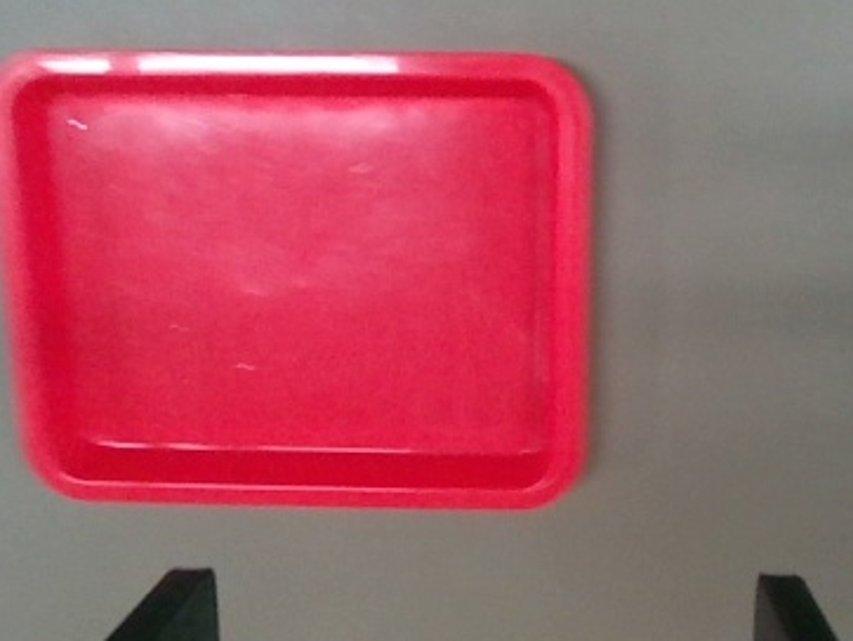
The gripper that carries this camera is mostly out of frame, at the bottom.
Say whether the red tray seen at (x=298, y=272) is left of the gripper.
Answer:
yes
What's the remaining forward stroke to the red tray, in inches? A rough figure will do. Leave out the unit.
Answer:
15
